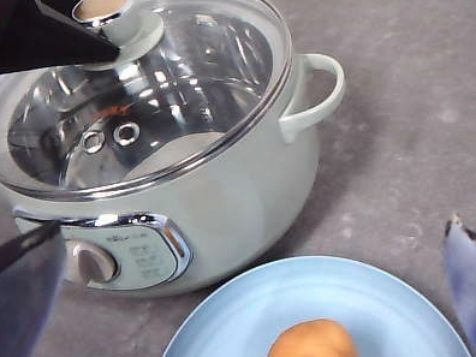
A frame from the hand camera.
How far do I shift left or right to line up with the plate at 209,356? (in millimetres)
left: 31mm
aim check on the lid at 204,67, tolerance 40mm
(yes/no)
no
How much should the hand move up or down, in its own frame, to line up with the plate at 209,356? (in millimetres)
down: 204mm
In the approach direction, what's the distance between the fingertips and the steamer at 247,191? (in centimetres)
about 20.3cm
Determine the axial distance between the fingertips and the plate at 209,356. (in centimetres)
about 17.3cm
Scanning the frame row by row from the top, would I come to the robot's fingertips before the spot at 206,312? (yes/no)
yes
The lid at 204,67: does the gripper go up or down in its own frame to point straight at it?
down
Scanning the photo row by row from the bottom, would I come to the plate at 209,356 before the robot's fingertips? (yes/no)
yes
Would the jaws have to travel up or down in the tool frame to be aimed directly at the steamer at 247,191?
down
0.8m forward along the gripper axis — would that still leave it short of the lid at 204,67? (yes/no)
no
